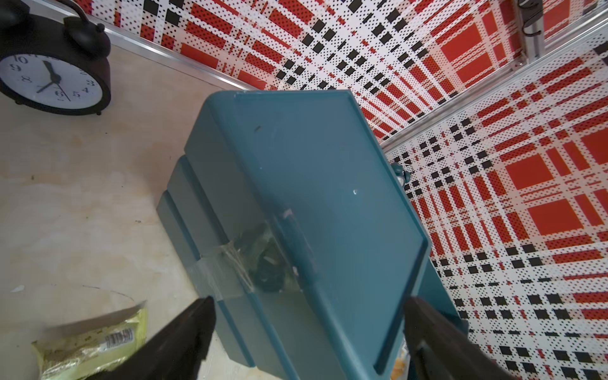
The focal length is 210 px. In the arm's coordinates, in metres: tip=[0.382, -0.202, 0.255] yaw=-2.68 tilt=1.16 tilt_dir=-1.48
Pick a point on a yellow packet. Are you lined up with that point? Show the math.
Yellow packet: pixel (85, 354)
Where the gripper would land if lowered vertically: (177, 321)
Error right in the image ≈ -0.071 m
Error up in the image ≈ -0.024 m
Image right, in the arm's axes = (cos(yaw), sin(yaw)) = (cos(-2.68), sin(-2.68)) = (-0.895, -0.445)
Image up, in the arm's axes = (-sin(yaw), cos(yaw)) = (0.445, -0.895)
Move = error right * image right + error up * image up = -0.071 * (-0.895, -0.445) + (-0.024) * (0.445, -0.895) = (0.053, 0.053) m
Target = tip + move = (0.382, -0.202) + (0.053, 0.053) = (0.435, -0.149) m
Distance to move = sqrt(0.053^2 + 0.053^2) = 0.075 m
Lined up (within 0.02 m)? 0.075 >= 0.02, so no
